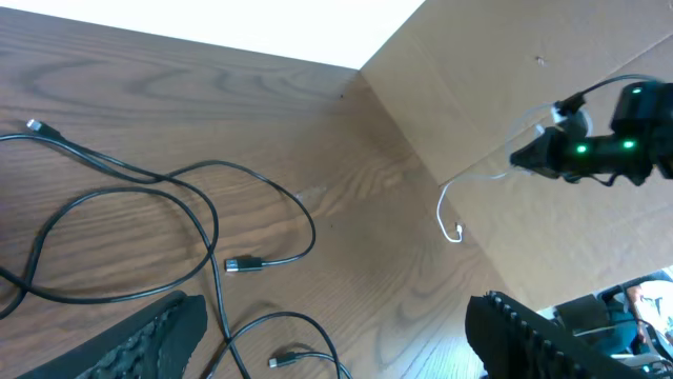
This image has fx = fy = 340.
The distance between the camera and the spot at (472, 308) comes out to 91 mm.
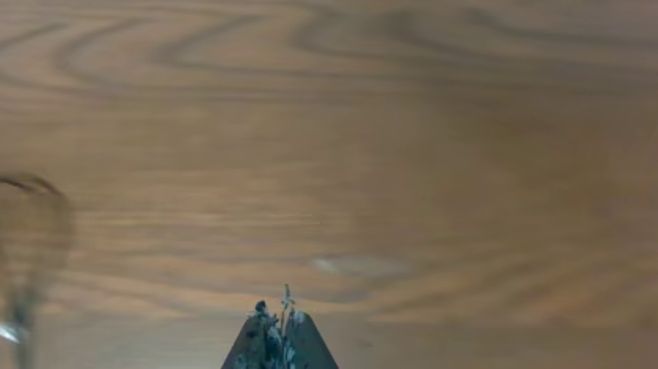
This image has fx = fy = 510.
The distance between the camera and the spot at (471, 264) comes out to 441 mm.
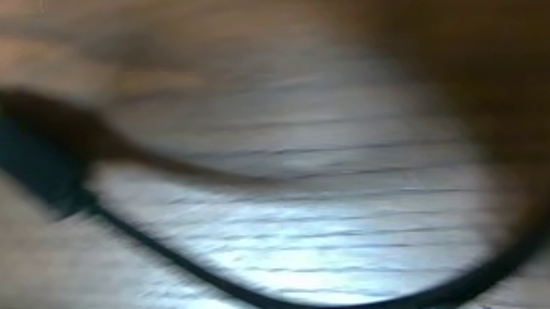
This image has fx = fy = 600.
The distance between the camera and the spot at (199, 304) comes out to 140 mm.
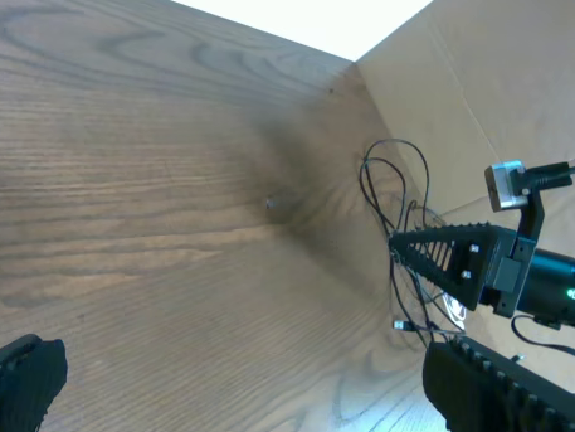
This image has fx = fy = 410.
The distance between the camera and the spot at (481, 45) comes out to 843 mm.
